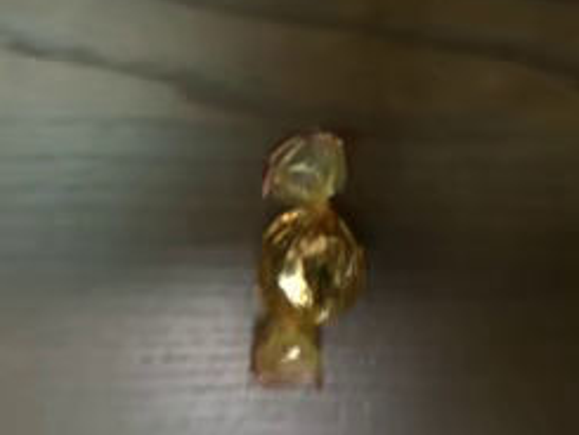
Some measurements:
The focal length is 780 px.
Checking: how far is the gold-wrapped candy at (308, 261) from my camera right now? about 6.2 inches
Checking: how far is pixel (239, 265) from my camera right now? about 6.7 inches
Checking: how far is pixel (277, 143) from my camera right now? about 6.5 inches
Checking: how far is pixel (521, 431) from my camera right now? about 7.0 inches
Checking: how far is pixel (256, 83) from my camera right now? about 6.4 inches
Checking: how far is pixel (445, 310) from my camera right now? about 6.8 inches
Let me check the distance from the gold-wrapped candy at (308, 261) to pixel (256, 83). about 1.5 inches
